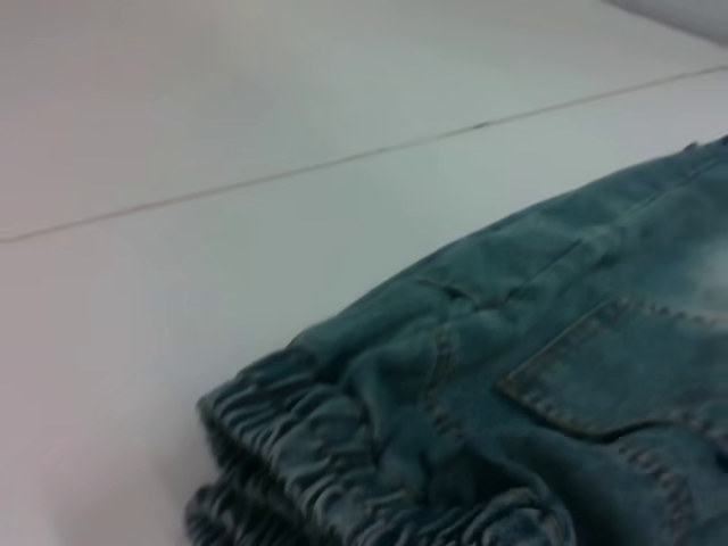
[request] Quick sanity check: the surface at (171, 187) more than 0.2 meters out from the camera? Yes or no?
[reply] yes
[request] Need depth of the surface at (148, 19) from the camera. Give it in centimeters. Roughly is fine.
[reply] 65 centimeters or so.
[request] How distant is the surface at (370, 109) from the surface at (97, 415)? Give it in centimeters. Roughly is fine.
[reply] Roughly 34 centimeters.
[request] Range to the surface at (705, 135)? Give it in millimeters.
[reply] 572 millimeters from the camera.
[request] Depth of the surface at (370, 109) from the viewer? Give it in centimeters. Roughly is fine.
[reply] Roughly 54 centimeters from the viewpoint.
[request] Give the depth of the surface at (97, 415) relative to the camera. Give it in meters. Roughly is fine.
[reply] I'd estimate 0.26 meters.
